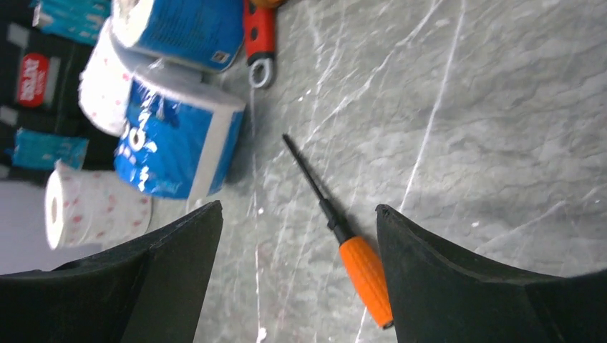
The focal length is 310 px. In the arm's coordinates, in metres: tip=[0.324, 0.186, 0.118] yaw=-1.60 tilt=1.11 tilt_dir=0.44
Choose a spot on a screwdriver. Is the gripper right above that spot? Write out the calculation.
Screwdriver: pixel (361, 260)
Where the gripper would land: (398, 201)
Error right in the picture ≈ -0.019 m
Error up in the picture ≈ -0.042 m
Picture right, in the arm's axes = (cos(yaw), sin(yaw)) = (cos(-1.60), sin(-1.60)) = (-0.029, -1.000)
Picture up, in the arm's axes = (-sin(yaw), cos(yaw)) = (1.000, -0.029)
Move = error right × picture right + error up × picture up = -0.019 × (-0.029, -1.000) + (-0.042) × (1.000, -0.029) = (-0.041, 0.020) m
Target = tip + move = (0.324, 0.186) + (-0.041, 0.020) = (0.283, 0.206) m
Length of the move = √((-0.041)² + 0.020²) = 0.046 m
Lined up (within 0.02 m)? 0.046 ≥ 0.02, so no
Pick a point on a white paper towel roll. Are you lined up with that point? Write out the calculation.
White paper towel roll: pixel (97, 211)
Where the gripper would land: (398, 201)
Error right in the picture ≈ -0.406 m
Error up in the picture ≈ -0.025 m
Picture right, in the arm's axes = (cos(yaw), sin(yaw)) = (cos(-1.60), sin(-1.60)) = (-0.029, -1.000)
Picture up, in the arm's axes = (-sin(yaw), cos(yaw)) = (1.000, -0.029)
Move = error right × picture right + error up × picture up = -0.406 × (-0.029, -1.000) + (-0.025) × (1.000, -0.029) = (-0.013, 0.407) m
Target = tip + move = (0.324, 0.186) + (-0.013, 0.407) = (0.311, 0.593) m
Length of the move = √((-0.013)² + 0.407²) = 0.407 m
Lined up (within 0.02 m)? 0.407 ≥ 0.02, so no
